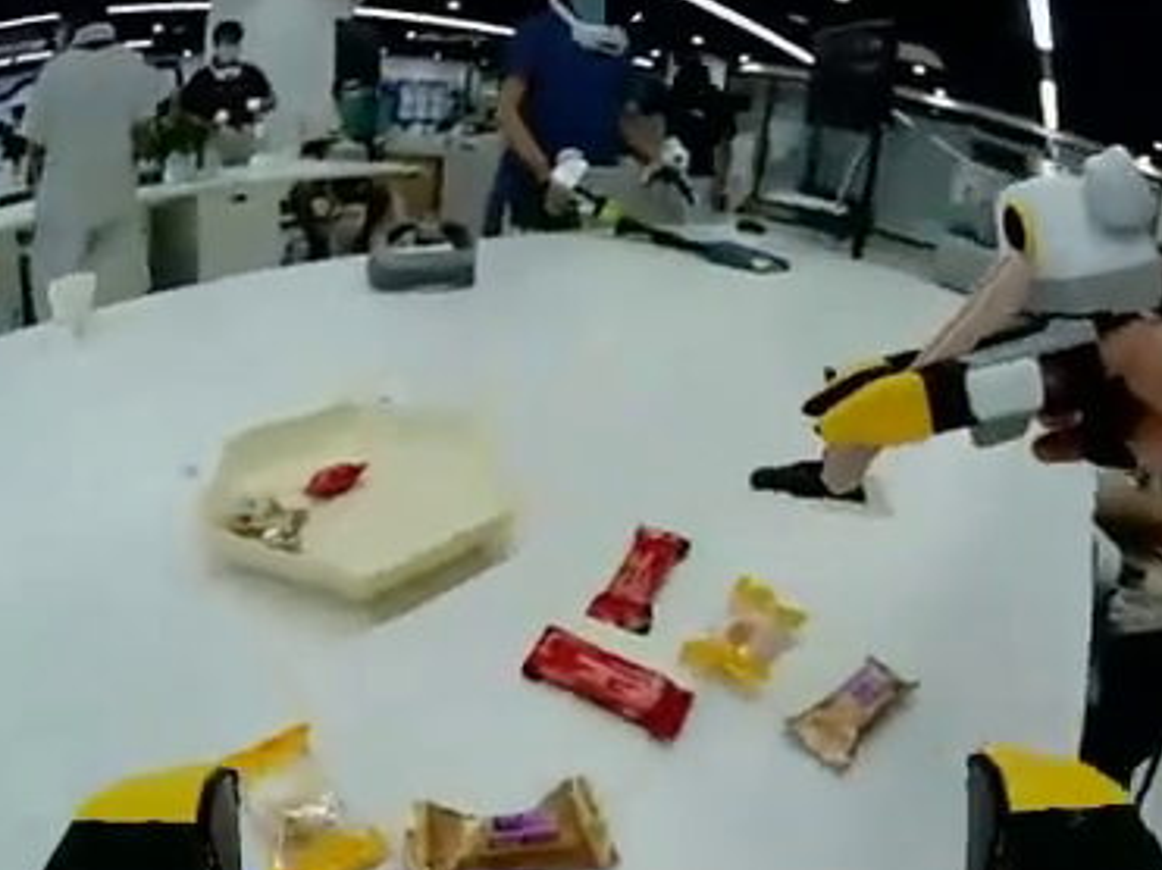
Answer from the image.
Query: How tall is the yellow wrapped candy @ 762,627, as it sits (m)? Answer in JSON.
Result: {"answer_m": 0.018}
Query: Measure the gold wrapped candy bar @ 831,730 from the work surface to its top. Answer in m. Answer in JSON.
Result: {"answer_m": 0.016}
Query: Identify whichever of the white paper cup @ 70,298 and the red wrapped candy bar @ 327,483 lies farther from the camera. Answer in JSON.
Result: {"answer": "white paper cup"}
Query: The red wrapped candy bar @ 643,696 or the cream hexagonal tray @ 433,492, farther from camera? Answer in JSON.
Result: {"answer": "cream hexagonal tray"}
